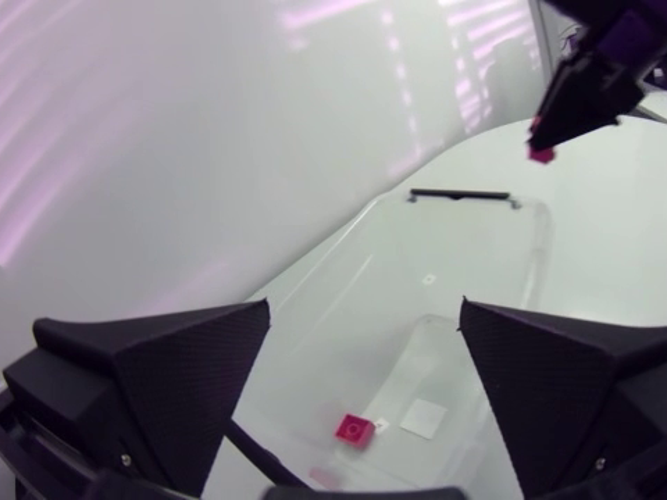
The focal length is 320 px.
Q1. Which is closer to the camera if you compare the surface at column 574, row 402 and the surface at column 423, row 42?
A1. The surface at column 574, row 402 is closer to the camera.

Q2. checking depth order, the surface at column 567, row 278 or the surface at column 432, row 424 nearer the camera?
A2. The nearer one is the surface at column 432, row 424.

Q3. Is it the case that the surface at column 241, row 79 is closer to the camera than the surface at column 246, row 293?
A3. yes

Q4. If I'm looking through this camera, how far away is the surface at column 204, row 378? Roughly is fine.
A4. That's 0.07 metres.

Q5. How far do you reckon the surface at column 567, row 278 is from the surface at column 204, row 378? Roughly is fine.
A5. About 0.44 metres apart.

